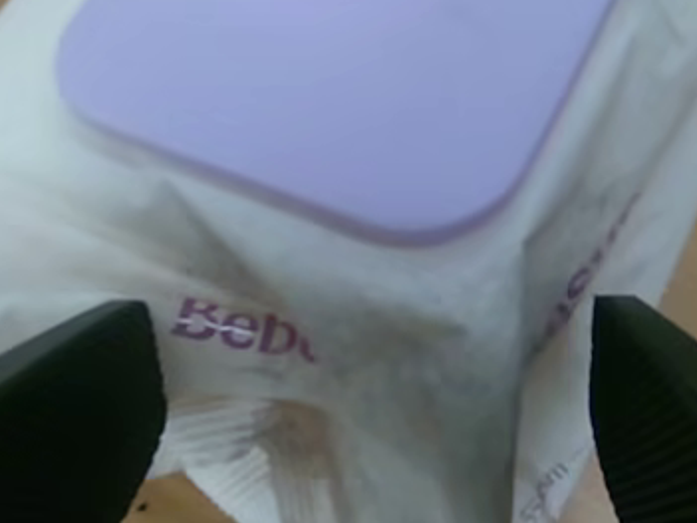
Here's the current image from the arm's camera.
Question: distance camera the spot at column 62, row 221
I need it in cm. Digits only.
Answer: 10.8

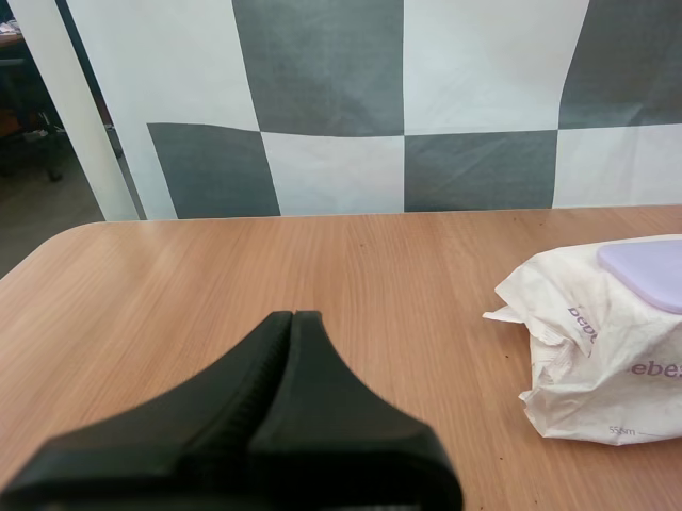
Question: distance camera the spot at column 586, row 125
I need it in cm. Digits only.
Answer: 41.2

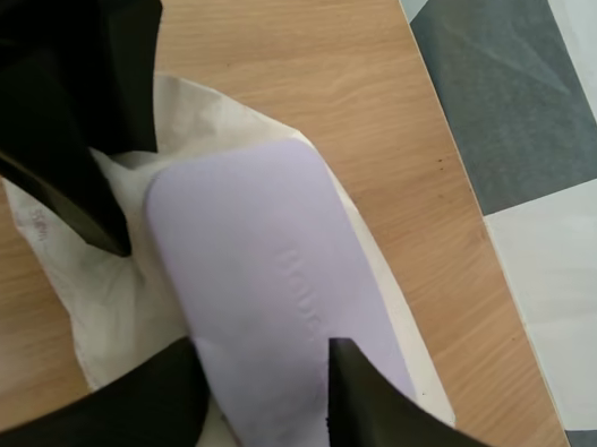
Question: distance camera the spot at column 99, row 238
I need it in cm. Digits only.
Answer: 14.4

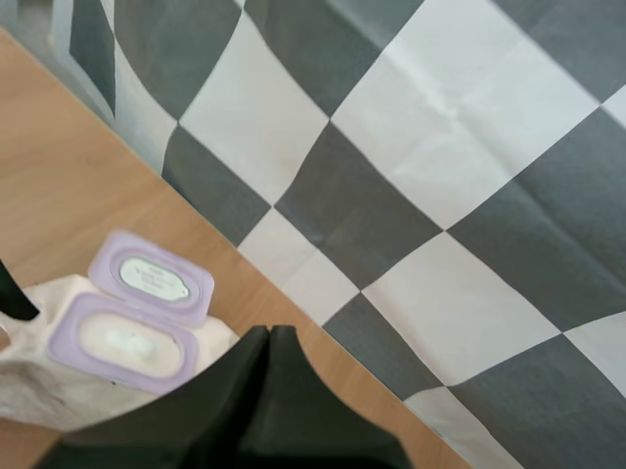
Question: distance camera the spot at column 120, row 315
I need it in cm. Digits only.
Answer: 31.2

